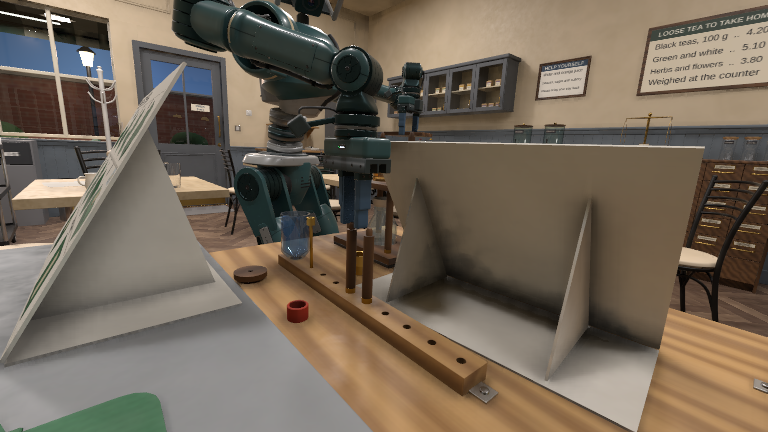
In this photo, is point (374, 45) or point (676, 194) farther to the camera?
point (374, 45)

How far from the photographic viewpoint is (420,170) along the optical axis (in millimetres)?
528

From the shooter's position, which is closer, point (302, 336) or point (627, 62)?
point (302, 336)

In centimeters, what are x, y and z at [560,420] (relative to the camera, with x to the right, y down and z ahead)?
(17.2, 19.9, 31.7)

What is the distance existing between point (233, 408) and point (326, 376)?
0.138m

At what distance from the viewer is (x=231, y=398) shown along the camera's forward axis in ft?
0.814

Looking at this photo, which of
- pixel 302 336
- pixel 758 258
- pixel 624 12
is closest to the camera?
pixel 302 336

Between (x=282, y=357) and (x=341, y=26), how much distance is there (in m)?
6.683

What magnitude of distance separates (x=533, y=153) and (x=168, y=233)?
452 mm

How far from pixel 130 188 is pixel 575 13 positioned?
15.075ft

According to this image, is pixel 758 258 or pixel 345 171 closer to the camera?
pixel 345 171

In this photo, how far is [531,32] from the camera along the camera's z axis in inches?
156.52

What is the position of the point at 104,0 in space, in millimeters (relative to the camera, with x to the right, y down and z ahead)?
(-3342, -2576, 3887)

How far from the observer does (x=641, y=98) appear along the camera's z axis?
10.610ft

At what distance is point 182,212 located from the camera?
1.330ft

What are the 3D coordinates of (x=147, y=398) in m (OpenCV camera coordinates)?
(-0.175, 0.135, 0.241)

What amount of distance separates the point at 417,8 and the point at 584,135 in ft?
11.287

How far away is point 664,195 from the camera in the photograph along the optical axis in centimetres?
32.0

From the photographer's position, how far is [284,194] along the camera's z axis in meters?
1.045

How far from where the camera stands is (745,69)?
2687mm

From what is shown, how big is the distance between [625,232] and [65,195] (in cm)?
170.5

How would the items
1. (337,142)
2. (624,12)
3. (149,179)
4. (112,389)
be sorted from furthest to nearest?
1. (624,12)
2. (337,142)
3. (149,179)
4. (112,389)

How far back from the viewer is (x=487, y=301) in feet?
1.832
